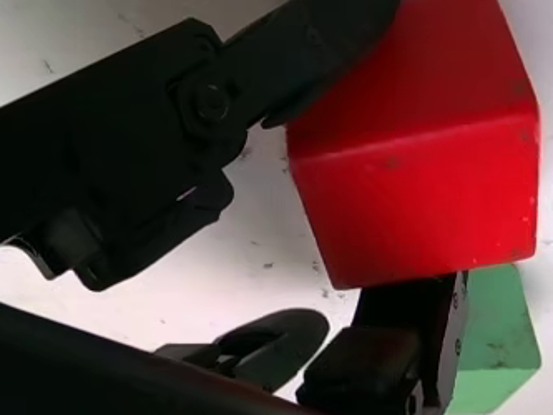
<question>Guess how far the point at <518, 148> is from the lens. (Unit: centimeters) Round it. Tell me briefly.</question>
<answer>About 11 centimeters.</answer>
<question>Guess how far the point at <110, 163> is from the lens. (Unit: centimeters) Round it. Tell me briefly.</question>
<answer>About 8 centimeters.</answer>
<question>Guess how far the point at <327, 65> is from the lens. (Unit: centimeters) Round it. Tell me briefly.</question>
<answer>About 11 centimeters.</answer>
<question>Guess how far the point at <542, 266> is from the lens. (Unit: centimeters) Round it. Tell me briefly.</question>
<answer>About 26 centimeters.</answer>
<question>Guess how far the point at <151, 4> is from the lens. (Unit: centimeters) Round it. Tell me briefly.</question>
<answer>About 16 centimeters.</answer>
